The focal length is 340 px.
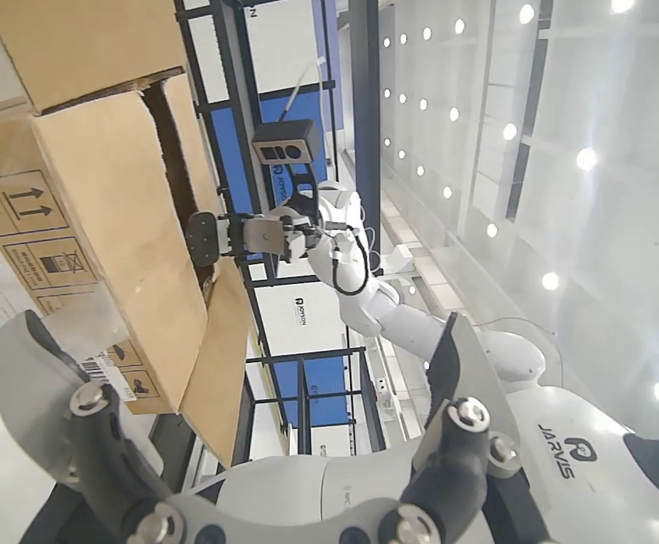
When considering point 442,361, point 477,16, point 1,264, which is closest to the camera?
point 442,361

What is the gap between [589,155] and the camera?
167.20 inches

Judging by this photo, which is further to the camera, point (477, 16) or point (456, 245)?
point (456, 245)

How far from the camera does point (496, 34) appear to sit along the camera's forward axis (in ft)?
16.005

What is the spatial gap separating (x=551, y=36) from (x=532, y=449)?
537.5cm

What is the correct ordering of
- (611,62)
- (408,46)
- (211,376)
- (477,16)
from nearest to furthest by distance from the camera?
1. (211,376)
2. (611,62)
3. (477,16)
4. (408,46)

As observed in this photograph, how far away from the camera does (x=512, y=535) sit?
2.83 inches

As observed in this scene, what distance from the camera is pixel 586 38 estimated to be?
154.72 inches

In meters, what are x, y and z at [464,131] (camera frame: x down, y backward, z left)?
(-2.172, -5.713, -2.090)

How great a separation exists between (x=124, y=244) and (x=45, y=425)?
17.0cm

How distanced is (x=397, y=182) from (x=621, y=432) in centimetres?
695.5

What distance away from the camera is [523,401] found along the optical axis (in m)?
0.495

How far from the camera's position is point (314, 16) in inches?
103.96

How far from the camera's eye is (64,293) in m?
0.196

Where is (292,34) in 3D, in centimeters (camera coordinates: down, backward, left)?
(-181.3, -268.0, 27.8)

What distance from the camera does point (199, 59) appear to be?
2.670 metres

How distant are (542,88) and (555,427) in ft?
17.414

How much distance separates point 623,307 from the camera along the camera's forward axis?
4240 millimetres

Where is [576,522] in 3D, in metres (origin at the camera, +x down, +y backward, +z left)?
(0.264, -0.351, -0.266)

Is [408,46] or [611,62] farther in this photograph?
[408,46]

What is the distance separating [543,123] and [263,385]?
4726 millimetres

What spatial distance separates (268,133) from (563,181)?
17.235ft

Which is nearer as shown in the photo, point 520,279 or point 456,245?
point 520,279
